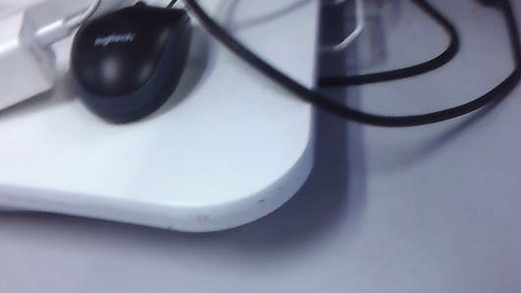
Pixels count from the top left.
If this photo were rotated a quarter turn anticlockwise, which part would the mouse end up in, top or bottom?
bottom
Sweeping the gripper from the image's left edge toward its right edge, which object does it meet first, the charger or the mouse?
the charger
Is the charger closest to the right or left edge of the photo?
left
